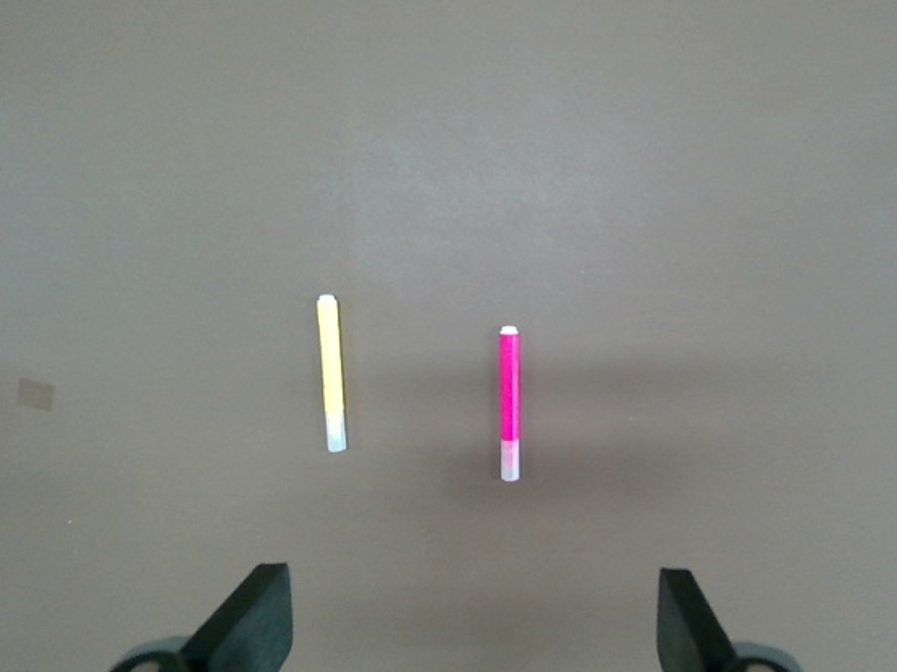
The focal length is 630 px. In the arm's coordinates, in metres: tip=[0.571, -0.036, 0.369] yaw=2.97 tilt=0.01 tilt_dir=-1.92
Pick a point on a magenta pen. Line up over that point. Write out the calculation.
Magenta pen: pixel (511, 403)
Going straight down, the gripper lands at: (503, 377)
Error right in the image ≈ 0.007 m
Error up in the image ≈ -0.021 m
Image right, in the arm's axes = (cos(yaw), sin(yaw)) = (cos(2.97), sin(2.97)) = (-0.985, 0.171)
Image up, in the arm's axes = (-sin(yaw), cos(yaw)) = (-0.171, -0.985)
Move = error right · image right + error up · image up = 0.007 · (-0.985, 0.171) + (-0.021) · (-0.171, -0.985) = (-0.003, 0.022) m
Target = tip + move = (0.571, -0.036) + (-0.003, 0.022) = (0.568, -0.014) m
Length of the move = √((-0.003)² + 0.022²) = 0.022 m
Already lined up (within 0.02 m)? 0.022 ≥ 0.02, so no
